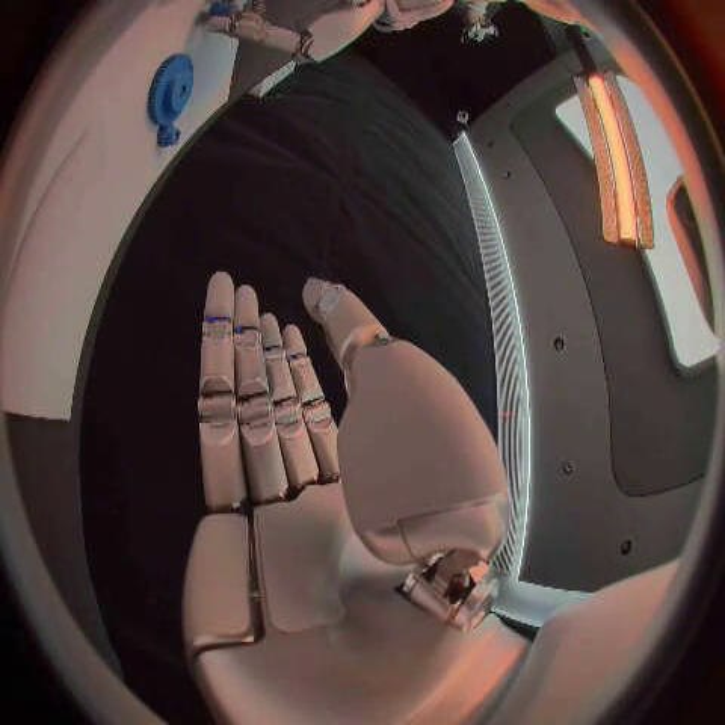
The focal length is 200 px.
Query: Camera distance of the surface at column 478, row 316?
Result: about 1.37 m
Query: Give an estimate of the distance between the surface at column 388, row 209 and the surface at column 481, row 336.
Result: about 0.96 m
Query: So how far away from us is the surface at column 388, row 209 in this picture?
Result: about 0.97 m
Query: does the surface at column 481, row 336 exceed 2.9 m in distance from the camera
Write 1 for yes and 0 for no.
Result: 0
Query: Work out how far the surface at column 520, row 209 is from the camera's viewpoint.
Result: about 1.35 m
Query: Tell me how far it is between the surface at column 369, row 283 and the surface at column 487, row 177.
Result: about 2.19 m
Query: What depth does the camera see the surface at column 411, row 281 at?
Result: about 0.97 m
